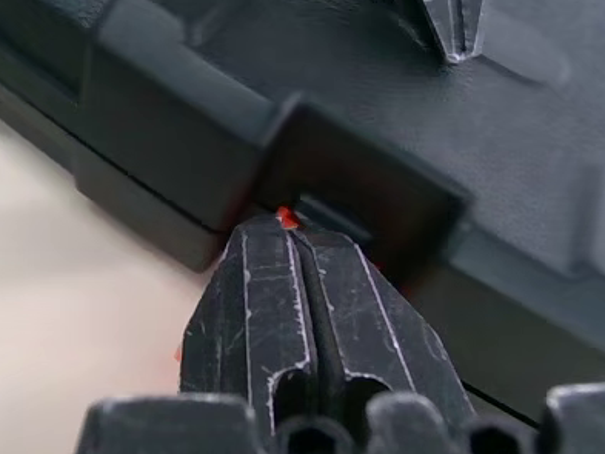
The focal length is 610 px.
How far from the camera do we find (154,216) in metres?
0.134

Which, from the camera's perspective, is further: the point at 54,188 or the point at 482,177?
the point at 54,188

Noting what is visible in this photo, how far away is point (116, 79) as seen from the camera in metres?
0.112

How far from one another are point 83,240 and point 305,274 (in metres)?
0.090

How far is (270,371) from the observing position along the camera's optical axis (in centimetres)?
6.1

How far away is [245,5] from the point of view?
0.120 meters

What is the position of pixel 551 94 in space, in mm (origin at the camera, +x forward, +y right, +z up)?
(138, 55, 29)

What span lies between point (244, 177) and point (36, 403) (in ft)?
0.223

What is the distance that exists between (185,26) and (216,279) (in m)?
0.055

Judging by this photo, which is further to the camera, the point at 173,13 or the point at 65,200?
the point at 65,200

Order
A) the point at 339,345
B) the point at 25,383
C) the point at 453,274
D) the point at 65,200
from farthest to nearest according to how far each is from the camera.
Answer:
the point at 65,200 > the point at 25,383 > the point at 453,274 > the point at 339,345

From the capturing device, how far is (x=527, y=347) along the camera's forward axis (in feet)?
0.362

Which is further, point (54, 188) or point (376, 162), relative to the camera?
point (54, 188)

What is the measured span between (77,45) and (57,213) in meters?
0.055

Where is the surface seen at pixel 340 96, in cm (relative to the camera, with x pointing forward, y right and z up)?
(11.4, 0.7, 2.4)

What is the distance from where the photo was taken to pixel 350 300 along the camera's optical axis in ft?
0.236

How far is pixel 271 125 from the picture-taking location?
0.108 meters

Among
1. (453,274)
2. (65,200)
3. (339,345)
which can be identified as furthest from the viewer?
(65,200)

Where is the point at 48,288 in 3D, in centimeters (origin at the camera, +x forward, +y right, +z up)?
(14.0, -6.1, -1.5)

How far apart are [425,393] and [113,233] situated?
11.3 centimetres

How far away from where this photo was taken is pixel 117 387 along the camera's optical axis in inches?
5.28

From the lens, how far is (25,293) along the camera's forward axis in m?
0.138
